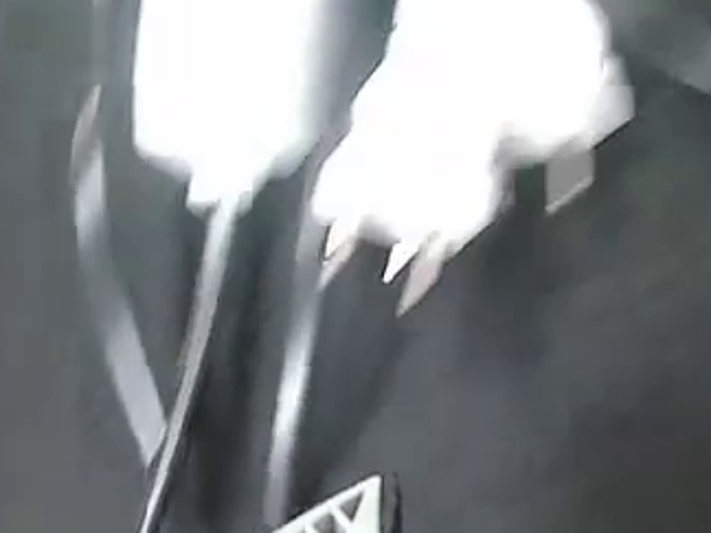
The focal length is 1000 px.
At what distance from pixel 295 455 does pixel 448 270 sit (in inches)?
1.73

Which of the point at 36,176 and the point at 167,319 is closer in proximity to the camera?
the point at 167,319

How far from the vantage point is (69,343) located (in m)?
0.209

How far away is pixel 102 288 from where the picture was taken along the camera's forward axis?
0.686 feet

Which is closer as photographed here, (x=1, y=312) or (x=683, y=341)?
(x=683, y=341)

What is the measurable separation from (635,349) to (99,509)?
107mm

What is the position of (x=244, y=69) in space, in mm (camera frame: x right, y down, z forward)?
(-20, -36, 188)

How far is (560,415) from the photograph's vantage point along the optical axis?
16.5 cm

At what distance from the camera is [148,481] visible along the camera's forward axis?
18.9 centimetres

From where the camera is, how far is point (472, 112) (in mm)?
173

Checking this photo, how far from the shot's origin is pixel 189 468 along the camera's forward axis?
19.0 cm

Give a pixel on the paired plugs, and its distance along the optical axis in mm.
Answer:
[464,84], 176 mm

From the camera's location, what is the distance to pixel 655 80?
6.89 inches

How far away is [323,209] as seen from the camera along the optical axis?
0.193m

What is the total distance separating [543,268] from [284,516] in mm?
65

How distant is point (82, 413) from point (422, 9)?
0.102 meters

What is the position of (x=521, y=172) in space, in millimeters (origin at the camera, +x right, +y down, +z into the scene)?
(30, -17, 180)
